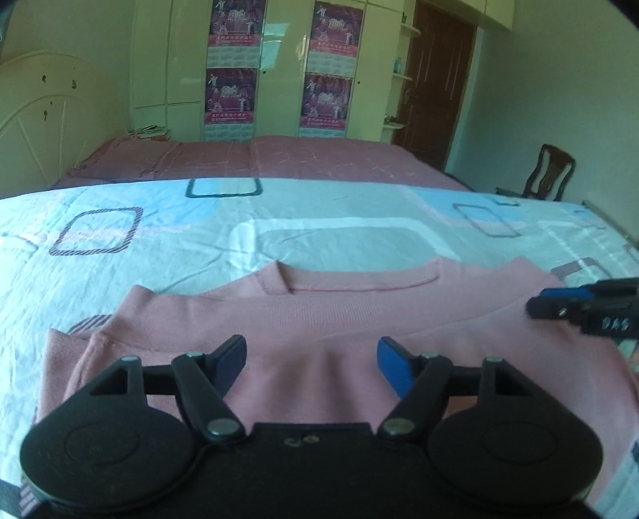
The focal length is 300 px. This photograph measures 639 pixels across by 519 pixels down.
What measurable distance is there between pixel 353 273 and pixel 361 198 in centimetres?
18.5

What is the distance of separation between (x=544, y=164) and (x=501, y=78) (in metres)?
1.16

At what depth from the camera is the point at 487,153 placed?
2.68 m

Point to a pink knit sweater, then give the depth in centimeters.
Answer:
[320, 319], 22.1 centimeters

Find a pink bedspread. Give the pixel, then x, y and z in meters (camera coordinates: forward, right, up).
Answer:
(279, 159), at (1.272, -0.150, 0.501)

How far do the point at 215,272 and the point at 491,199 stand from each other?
0.58 meters

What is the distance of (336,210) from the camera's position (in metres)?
0.38

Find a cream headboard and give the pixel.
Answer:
(36, 119)

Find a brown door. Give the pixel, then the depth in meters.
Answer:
(439, 79), 2.555 meters

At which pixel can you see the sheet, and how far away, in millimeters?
(160, 239), 284 millimeters

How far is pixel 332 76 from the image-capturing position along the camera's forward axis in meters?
2.00

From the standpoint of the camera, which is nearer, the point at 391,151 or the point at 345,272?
the point at 345,272

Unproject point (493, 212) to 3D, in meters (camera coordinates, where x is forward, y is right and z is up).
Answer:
(0.482, 0.341, 0.110)

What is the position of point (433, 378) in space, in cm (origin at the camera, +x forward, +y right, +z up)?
(8.3, 3.8, -3.3)

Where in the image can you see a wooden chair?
(548, 172)

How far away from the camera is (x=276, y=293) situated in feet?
0.77

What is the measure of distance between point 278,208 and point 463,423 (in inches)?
13.27

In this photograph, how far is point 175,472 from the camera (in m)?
0.04

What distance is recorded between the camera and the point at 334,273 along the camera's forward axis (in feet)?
0.89

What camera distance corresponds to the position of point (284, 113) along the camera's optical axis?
211.6 cm

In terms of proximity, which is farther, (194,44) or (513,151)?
(513,151)

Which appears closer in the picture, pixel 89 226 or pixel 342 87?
pixel 89 226

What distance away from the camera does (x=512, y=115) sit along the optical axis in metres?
2.20
